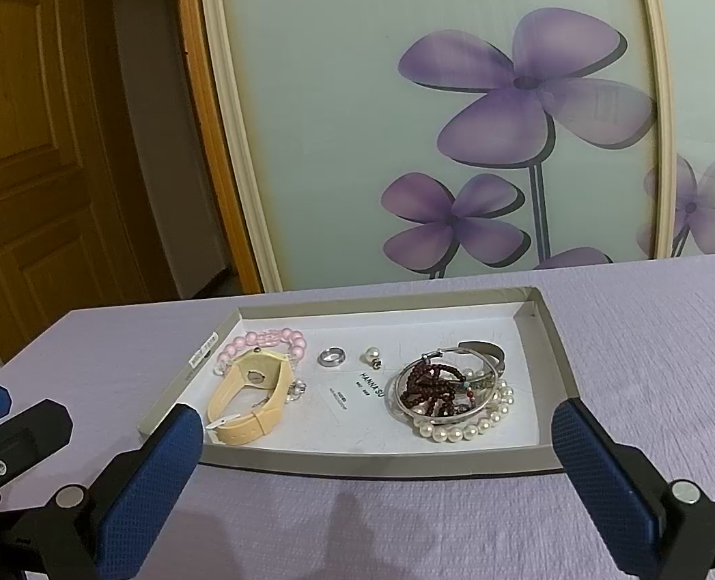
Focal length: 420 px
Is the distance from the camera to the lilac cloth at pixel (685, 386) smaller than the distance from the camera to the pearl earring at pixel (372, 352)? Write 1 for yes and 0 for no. 1
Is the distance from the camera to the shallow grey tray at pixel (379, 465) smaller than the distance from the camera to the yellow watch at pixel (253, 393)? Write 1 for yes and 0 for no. 1
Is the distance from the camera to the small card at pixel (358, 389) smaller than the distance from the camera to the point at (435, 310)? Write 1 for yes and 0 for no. 1
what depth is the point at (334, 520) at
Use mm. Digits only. 209
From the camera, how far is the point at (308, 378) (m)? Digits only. 0.337
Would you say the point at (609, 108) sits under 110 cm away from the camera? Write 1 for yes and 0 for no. 1
